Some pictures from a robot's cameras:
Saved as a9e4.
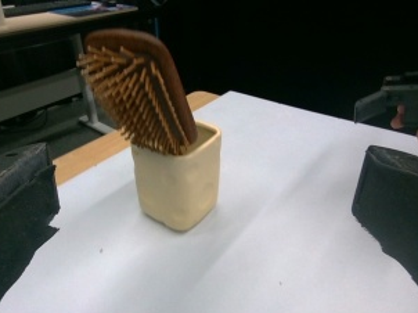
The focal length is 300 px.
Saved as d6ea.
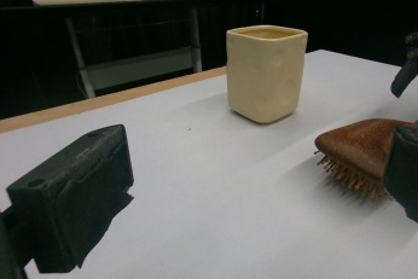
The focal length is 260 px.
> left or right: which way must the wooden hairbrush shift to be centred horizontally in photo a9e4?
Right.
